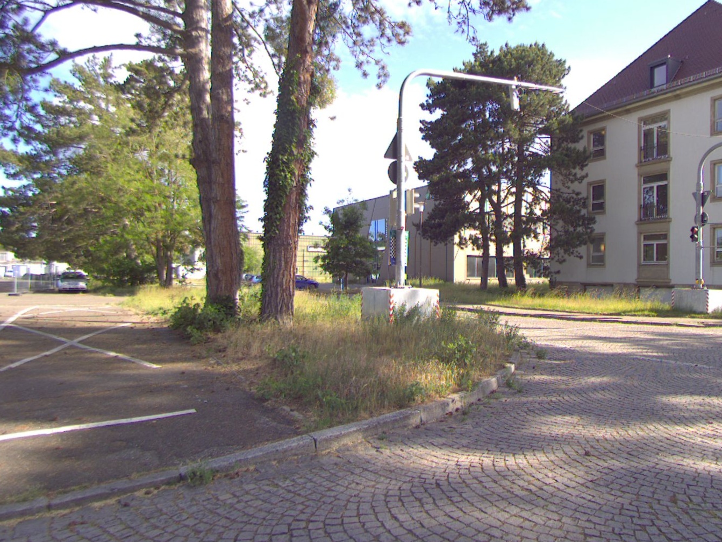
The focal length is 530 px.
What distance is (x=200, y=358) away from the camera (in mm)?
8404

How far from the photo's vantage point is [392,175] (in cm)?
1322

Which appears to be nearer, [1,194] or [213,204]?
[213,204]

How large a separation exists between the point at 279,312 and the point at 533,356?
510cm

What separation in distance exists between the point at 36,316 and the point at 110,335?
4.51 m

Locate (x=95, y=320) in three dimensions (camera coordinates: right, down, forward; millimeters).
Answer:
(-6336, 1147, 13331)

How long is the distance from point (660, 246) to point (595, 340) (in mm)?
27109

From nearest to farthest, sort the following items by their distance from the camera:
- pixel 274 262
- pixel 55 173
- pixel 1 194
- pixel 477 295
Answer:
pixel 274 262 < pixel 477 295 < pixel 1 194 < pixel 55 173

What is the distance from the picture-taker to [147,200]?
41.7 metres

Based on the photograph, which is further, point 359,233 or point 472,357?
point 359,233

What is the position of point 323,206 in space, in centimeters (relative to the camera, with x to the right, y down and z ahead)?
(-278, -476, 4094)

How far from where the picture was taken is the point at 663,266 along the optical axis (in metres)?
30.5

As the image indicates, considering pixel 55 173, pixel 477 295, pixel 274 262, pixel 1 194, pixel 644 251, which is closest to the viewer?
pixel 274 262

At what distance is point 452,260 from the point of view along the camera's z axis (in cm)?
4935

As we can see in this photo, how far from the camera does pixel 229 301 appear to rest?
37.7 ft

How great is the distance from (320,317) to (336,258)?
2860 centimetres

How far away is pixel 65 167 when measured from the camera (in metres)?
40.7

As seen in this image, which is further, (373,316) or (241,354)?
(373,316)

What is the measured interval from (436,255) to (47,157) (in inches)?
1311

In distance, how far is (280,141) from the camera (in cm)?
1088

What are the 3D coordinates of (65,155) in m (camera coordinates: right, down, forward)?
(-23.55, -8.84, 44.43)

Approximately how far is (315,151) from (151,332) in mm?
4879

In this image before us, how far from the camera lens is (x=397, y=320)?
1080 cm
